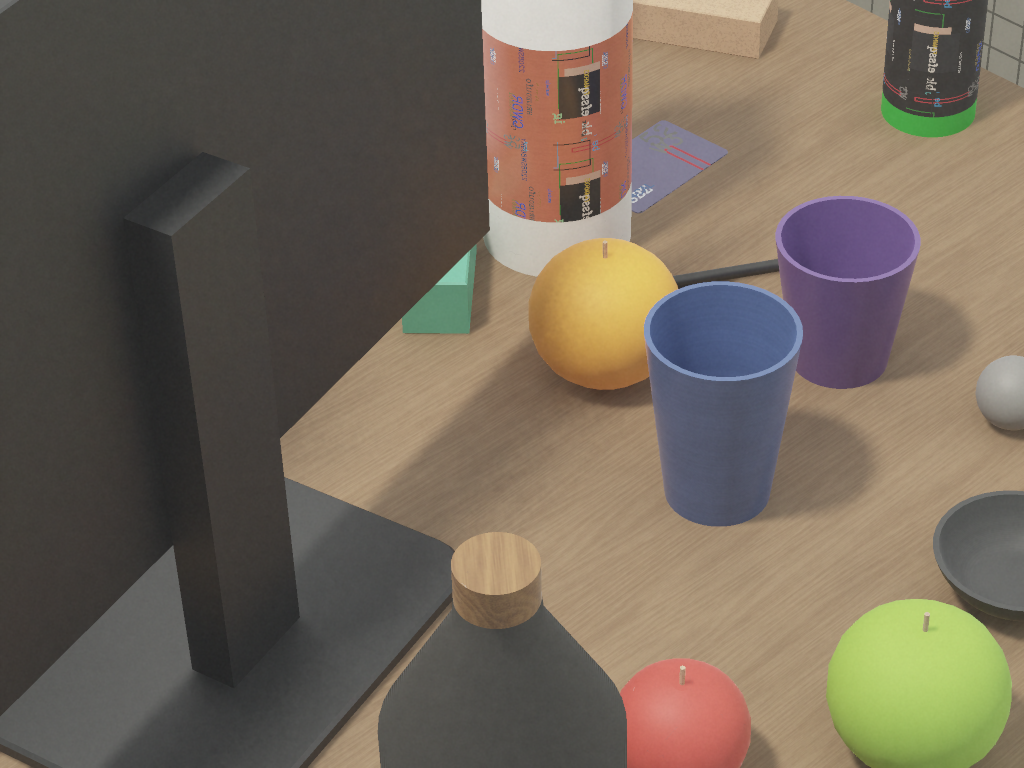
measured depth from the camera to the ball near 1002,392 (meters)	1.33
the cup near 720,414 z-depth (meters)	1.24
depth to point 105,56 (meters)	1.00
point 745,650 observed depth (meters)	1.23
